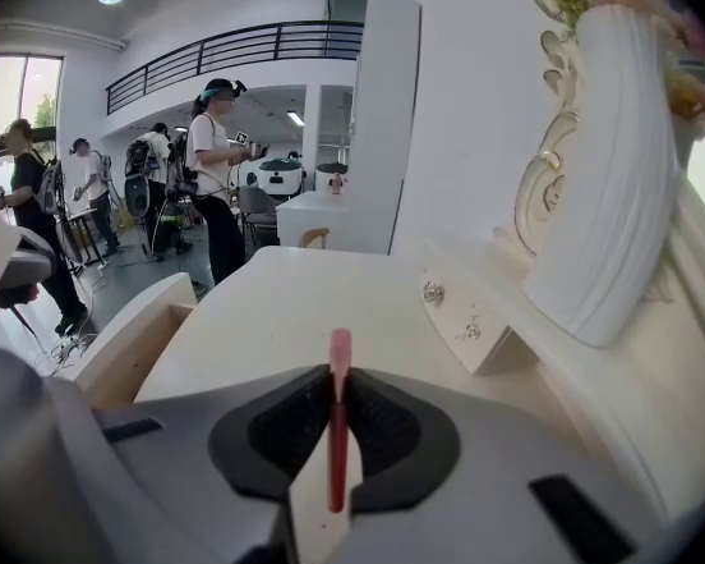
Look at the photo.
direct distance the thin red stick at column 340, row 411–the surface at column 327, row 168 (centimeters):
242.9
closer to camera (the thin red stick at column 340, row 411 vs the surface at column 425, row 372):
thin red stick at column 340, row 411
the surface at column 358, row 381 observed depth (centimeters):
9.2
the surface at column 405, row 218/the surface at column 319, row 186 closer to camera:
surface at column 405, row 218
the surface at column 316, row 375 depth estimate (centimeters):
9.7
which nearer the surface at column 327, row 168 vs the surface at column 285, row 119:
surface at column 327, row 168
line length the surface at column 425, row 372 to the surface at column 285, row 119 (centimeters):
430.2
